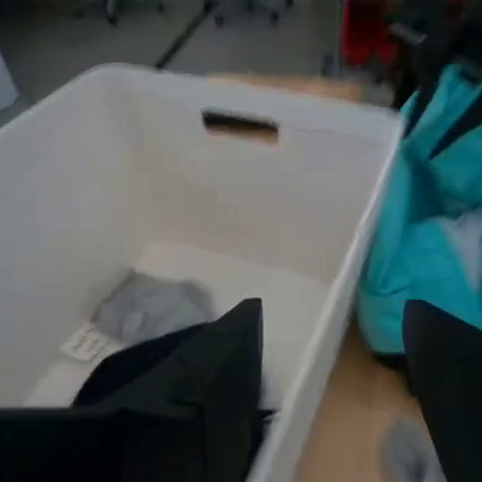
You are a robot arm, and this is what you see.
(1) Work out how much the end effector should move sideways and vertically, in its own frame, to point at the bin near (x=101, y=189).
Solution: It's 21.2 cm left and 4.2 cm down.
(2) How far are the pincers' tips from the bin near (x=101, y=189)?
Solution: 40.3 cm away.
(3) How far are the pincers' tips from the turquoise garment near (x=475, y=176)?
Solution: 39.3 cm away.
